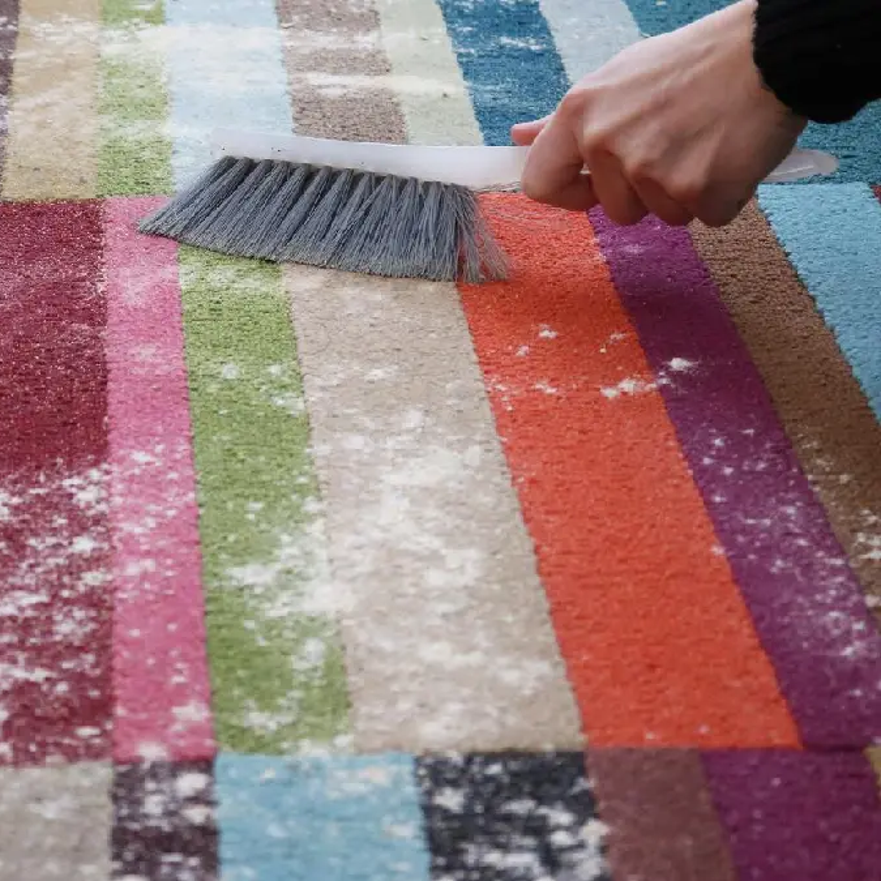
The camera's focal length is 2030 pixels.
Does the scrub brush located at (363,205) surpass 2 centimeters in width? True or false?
true
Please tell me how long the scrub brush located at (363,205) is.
32.5 centimeters
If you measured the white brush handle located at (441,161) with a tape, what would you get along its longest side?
28.6 centimeters
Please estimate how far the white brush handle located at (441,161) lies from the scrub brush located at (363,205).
4.2 centimeters
